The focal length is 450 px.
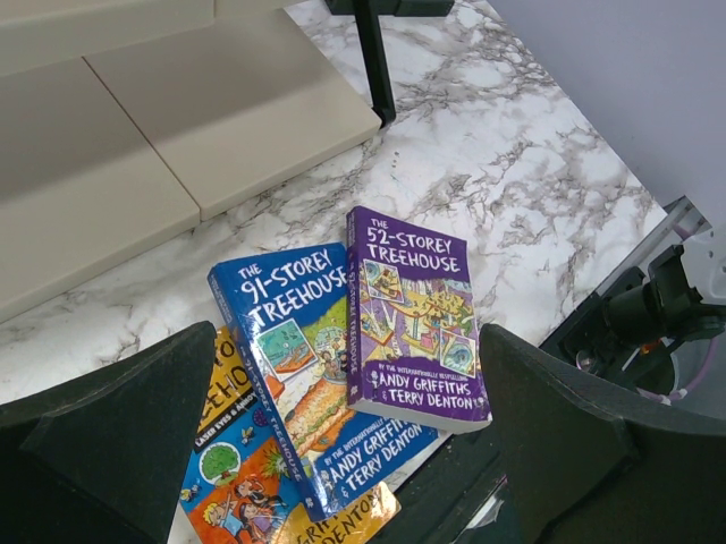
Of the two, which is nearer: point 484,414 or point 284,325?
point 284,325

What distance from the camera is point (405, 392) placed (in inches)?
13.74

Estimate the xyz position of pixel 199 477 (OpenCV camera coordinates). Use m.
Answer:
(-0.118, 0.141, 0.309)

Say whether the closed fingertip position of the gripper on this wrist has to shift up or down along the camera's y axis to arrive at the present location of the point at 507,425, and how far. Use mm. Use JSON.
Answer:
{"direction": "down", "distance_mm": 21}

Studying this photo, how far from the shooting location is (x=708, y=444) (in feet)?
0.16

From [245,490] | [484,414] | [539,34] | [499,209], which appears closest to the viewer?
[245,490]

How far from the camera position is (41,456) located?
0.227 ft

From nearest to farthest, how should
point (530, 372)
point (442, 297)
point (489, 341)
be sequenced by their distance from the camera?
1. point (530, 372)
2. point (489, 341)
3. point (442, 297)

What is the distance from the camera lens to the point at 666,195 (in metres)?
0.72

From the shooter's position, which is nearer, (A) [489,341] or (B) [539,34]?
(A) [489,341]

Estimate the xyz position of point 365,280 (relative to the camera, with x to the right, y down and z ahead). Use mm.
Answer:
(-1, 3, 387)

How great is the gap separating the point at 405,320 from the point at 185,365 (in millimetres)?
280

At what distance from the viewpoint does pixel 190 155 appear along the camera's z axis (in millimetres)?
399

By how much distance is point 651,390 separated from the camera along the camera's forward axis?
1.727ft

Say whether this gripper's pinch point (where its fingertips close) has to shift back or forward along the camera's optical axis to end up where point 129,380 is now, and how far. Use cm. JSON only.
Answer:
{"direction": "back", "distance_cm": 5.4}

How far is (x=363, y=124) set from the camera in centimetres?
48.6

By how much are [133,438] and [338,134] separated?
417 mm

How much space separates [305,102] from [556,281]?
0.36m

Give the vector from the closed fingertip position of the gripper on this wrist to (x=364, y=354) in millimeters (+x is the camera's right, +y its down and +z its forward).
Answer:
(5, 41, 196)

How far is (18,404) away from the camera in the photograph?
8.3cm

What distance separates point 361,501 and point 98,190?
1.066 ft

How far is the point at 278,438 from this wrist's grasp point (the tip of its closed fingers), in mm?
196

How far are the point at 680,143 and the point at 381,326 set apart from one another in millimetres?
602

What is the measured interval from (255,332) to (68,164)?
211 millimetres

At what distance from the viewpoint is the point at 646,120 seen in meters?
0.68

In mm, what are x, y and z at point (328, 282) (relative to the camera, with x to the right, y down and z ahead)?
(-33, 5, 388)

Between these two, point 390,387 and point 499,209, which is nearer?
point 390,387
